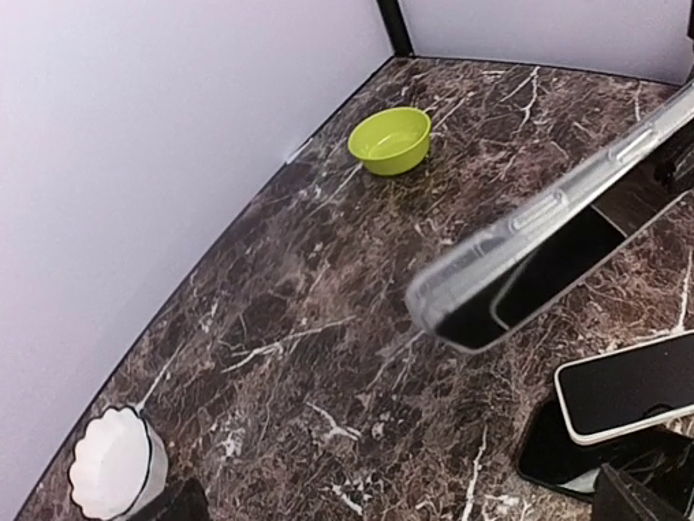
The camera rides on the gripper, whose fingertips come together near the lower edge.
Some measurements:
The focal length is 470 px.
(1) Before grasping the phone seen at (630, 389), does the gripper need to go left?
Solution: no
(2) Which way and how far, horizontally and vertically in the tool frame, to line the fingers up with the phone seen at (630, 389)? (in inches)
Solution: right by 7.6 inches, down by 5.8 inches
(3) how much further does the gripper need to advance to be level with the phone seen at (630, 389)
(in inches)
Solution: 8.2 inches
